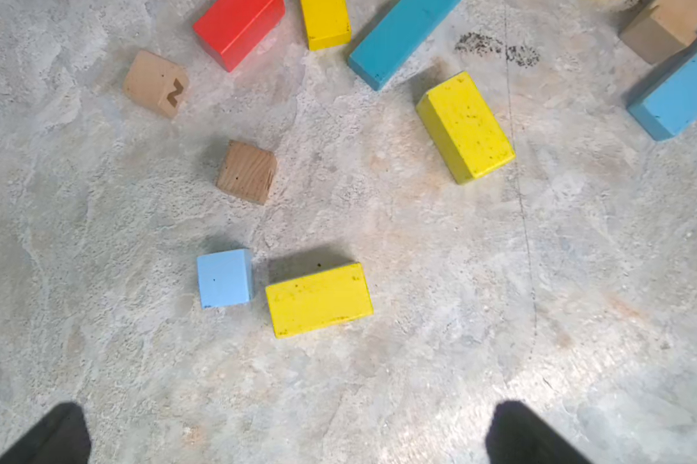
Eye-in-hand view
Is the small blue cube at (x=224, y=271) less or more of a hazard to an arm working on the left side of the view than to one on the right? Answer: more
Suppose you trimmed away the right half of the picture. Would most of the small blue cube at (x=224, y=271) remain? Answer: yes
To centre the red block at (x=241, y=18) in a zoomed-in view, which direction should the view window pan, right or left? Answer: left
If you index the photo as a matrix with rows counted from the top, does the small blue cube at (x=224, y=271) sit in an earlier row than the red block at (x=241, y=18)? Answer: no
